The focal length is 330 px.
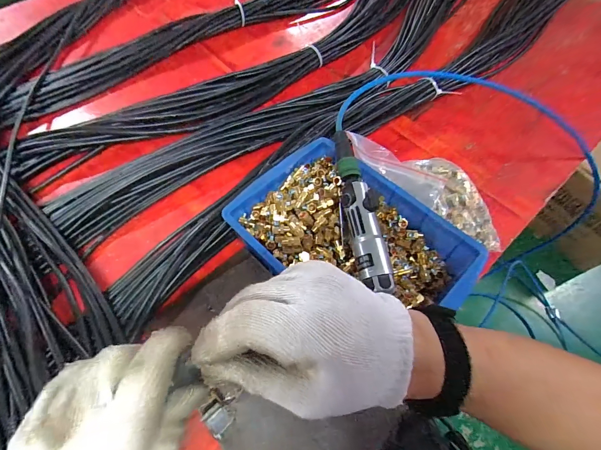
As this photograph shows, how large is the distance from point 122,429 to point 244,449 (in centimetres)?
24.0

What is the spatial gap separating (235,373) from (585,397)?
0.285 metres

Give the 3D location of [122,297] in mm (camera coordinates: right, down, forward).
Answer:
(-241, 98, 448)

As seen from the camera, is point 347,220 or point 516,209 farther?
point 516,209

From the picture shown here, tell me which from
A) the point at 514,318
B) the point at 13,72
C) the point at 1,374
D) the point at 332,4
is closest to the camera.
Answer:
the point at 1,374

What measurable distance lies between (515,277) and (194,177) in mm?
1419

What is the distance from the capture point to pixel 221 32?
0.779 m

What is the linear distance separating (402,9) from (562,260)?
1405mm

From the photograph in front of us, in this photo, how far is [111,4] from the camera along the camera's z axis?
0.835 m

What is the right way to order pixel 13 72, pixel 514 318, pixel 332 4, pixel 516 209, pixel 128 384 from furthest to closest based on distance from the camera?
pixel 514 318, pixel 332 4, pixel 13 72, pixel 516 209, pixel 128 384

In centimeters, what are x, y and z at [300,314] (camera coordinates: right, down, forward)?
(0.0, 4.8, 17.5)

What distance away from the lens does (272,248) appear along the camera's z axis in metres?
0.446

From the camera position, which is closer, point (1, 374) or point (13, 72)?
point (1, 374)

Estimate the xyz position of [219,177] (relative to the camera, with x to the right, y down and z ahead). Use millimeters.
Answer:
(-143, -83, 580)

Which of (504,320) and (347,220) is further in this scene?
(504,320)

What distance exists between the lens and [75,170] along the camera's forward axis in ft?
1.950

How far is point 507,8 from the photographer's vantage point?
79.1 cm

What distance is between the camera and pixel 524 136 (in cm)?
60.9

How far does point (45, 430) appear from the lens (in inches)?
6.92

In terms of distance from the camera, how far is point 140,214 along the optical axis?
55.0 centimetres

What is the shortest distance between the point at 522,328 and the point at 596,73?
1.026 meters

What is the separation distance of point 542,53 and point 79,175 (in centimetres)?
100.7

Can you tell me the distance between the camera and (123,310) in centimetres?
44.1
